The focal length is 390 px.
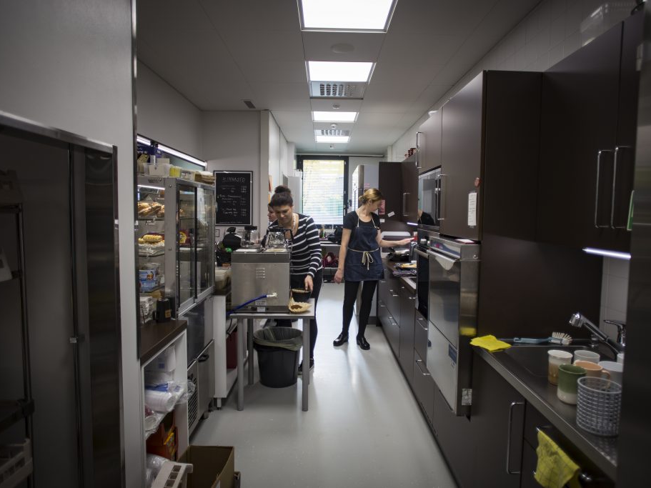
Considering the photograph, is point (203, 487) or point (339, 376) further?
point (339, 376)

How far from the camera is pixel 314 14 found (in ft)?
9.03

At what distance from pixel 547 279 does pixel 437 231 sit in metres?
0.70

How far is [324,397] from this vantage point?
3011 mm

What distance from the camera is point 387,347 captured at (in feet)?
13.6

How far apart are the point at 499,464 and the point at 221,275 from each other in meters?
2.08

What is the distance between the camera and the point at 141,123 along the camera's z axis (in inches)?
144

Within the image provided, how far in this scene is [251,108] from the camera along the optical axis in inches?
211

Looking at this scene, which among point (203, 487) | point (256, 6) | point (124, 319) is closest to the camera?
point (124, 319)

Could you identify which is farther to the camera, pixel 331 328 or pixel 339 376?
pixel 331 328

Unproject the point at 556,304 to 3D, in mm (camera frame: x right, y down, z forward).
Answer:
(1071, 282, 1781)

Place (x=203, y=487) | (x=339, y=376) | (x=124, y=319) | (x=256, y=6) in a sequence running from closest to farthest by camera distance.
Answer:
1. (x=124, y=319)
2. (x=203, y=487)
3. (x=256, y=6)
4. (x=339, y=376)

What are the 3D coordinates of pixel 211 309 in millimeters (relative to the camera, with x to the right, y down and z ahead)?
(-786, 456, 2732)

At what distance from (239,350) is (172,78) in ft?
9.78

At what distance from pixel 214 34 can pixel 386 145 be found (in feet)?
17.6

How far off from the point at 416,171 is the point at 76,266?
3.56 meters

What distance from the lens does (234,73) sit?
393 cm

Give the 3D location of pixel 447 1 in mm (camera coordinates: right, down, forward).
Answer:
(777, -1537, 2456)

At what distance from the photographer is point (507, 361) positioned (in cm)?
153

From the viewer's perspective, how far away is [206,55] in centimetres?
347

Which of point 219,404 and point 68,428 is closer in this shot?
point 68,428

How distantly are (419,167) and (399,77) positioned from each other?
5.17ft

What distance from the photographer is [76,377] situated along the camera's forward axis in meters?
1.32
